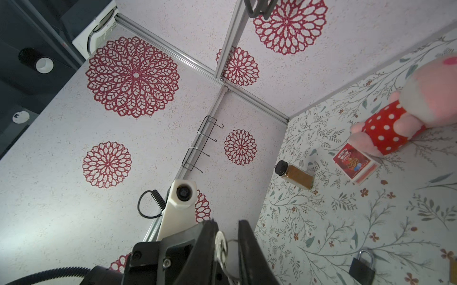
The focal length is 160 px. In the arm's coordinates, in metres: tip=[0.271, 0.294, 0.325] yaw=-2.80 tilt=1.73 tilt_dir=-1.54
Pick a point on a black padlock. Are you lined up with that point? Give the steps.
Black padlock: at (362, 269)
Spot straight below the gripper: below the image
Gap right in the image ~ -0.051 m
Gap up in the image ~ 0.153 m
Image right, in the arm's axes = (cos(yaw), sin(yaw)) = (cos(-2.80), sin(-2.80)) = (-0.942, -0.335)
Image up, in the arm's axes = (-sin(yaw), cos(yaw)) = (0.335, -0.942)
Move = gap right * image right + gap up * image up = -0.051 * (-0.942, -0.335) + 0.153 * (0.335, -0.942) = (0.099, -0.127) m
Target = tip + move = (0.271, 0.294) + (0.099, -0.127) = (0.370, 0.167) m
Distance to move = sqrt(0.099**2 + (-0.127)**2) = 0.161 m
Lined up (within 0.02 m)? 0.161 >= 0.02, so no
